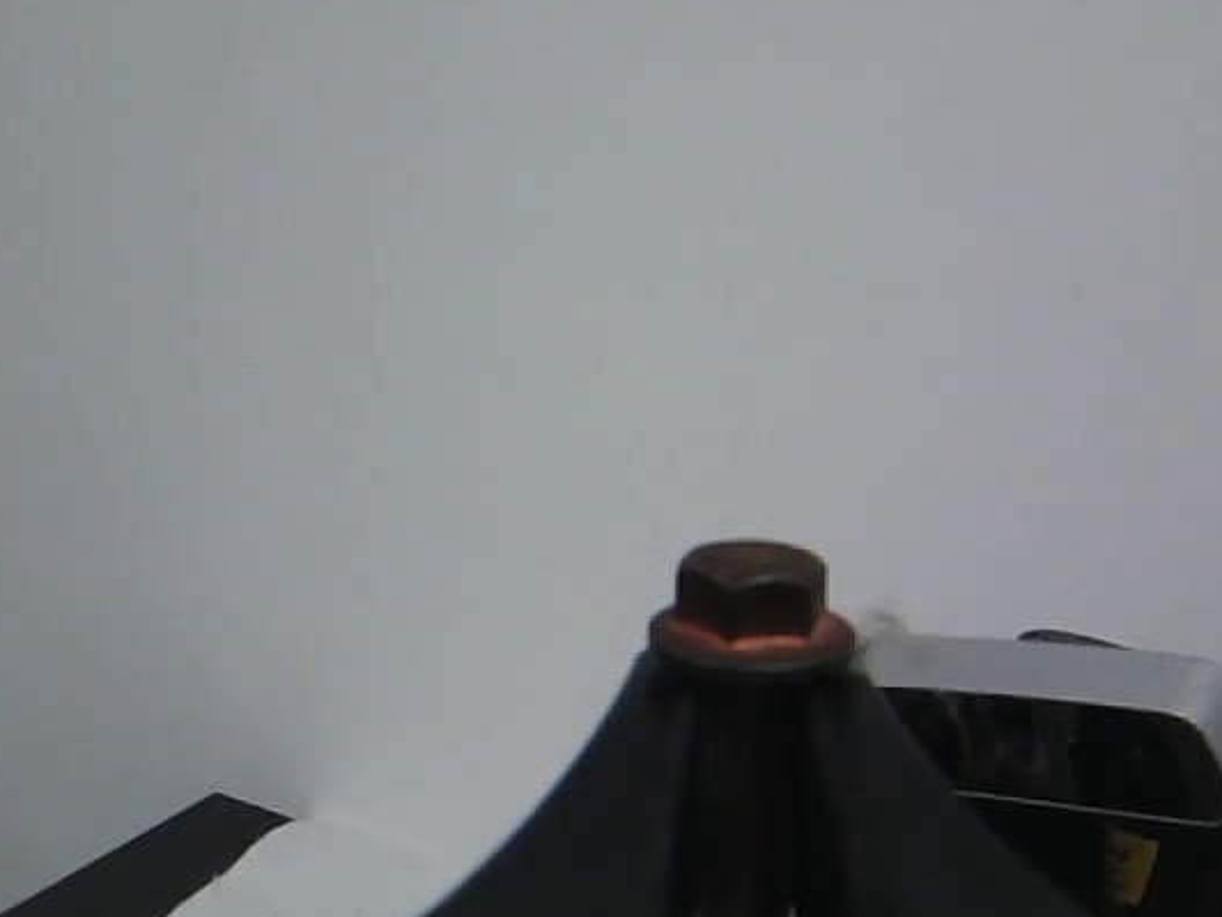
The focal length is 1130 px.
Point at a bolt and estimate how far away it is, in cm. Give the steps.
Pixel: (743, 587)
Opposite edges: (676, 591), (825, 591)
Size in pixels = 825 - 676 = 149 px
True size: about 1.4 cm
Distance = focal length * true size / size in pixels = 1130 * 1.4 / 149 = 10.6 cm
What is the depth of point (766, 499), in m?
0.645
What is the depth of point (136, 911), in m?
0.683
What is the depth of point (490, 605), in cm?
71.7
